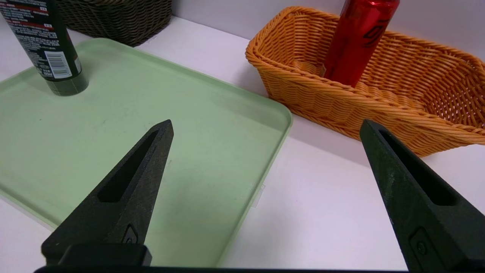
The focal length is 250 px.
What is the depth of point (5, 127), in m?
0.300
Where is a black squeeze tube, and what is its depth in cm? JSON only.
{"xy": [41, 46], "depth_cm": 29.4}
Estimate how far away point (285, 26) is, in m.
0.383
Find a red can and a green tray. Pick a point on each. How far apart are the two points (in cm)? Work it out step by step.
Red can: pixel (357, 37), depth ≈ 29.3 cm
Green tray: pixel (114, 125), depth ≈ 31.5 cm
Difference across the image ≈ 32.1 cm
Depth difference = 31.5 - 29.3 = 2.2 cm
Distance = sqrt(difference across the image^2 + depth difference^2) = sqrt(32.1^2 + 2.2^2) = 32.2 cm
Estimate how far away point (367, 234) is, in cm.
24.9
